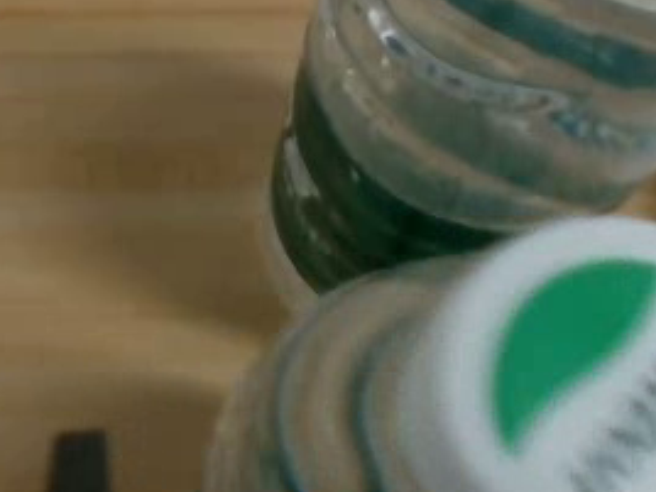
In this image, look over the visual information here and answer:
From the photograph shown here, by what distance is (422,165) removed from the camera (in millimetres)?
222

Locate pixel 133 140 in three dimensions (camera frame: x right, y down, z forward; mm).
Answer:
(-44, -24, 332)

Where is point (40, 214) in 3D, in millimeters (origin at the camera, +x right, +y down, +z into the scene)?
(-63, -7, 323)

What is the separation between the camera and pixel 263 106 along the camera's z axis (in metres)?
0.339

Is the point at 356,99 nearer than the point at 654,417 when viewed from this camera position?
No

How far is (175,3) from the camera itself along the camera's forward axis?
0.343 m

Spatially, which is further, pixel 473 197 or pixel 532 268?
pixel 473 197

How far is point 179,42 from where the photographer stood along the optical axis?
34.1 cm

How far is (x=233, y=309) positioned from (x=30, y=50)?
0.251 feet

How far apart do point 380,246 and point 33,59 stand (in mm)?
122

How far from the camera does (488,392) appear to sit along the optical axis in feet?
0.478

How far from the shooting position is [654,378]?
5.88 inches

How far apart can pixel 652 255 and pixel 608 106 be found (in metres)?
0.055

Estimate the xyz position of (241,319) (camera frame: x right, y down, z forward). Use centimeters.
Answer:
(-1.9, 1.6, 32.2)

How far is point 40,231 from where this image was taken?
32.2cm

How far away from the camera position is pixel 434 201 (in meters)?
0.228

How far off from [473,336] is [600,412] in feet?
0.046

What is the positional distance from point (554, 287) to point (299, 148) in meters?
0.112

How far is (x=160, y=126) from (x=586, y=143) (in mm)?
144

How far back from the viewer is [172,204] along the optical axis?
328 millimetres
